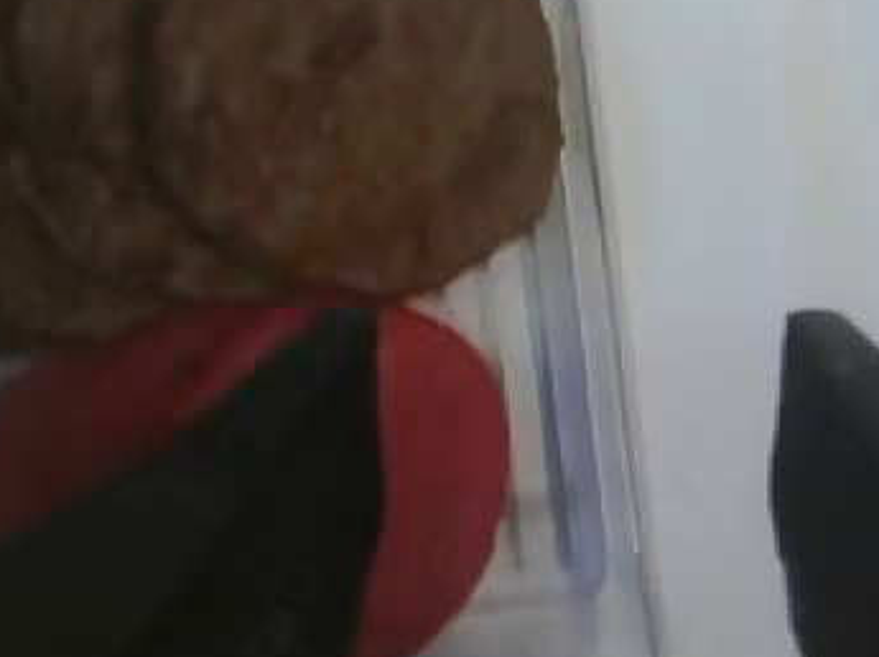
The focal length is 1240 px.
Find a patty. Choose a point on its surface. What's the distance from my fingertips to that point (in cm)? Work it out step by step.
Where the fingertips would meet: pixel (583, 402), depth ≈ 12.2 cm
Patty: pixel (352, 77), depth ≈ 24.6 cm
Forward = object depth - fingertip depth = 24.6 - 12.2 = 12.4 cm
Right of the fingertips ≈ -4.6 cm
Down from the fingertips ≈ -3.9 cm
Total distance = sqrt(forward^2 + right^2 + down^2) = sqrt(12.4^2 + (-4.6)^2 + (-3.9)^2) = 13.8 cm
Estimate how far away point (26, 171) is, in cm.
22.9
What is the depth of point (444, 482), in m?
0.272
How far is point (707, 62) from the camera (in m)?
0.293
